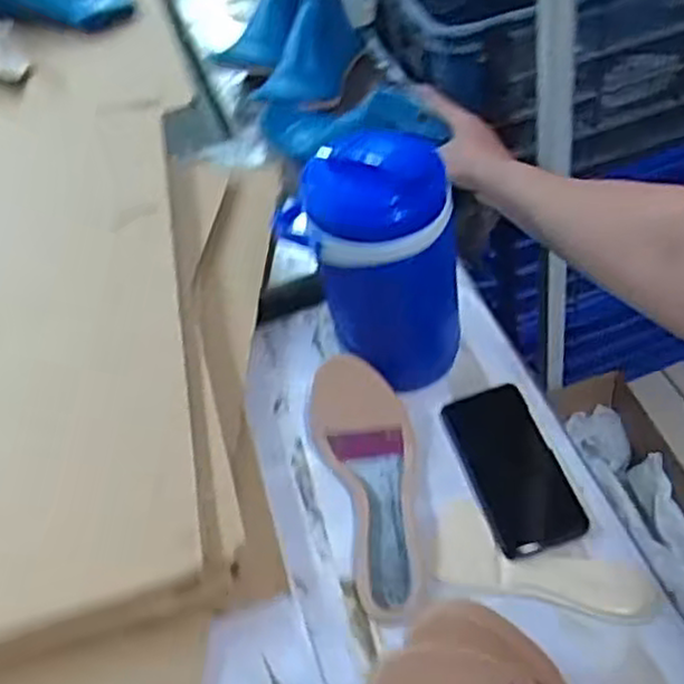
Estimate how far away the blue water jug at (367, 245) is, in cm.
72.8
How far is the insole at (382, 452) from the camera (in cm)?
70.6
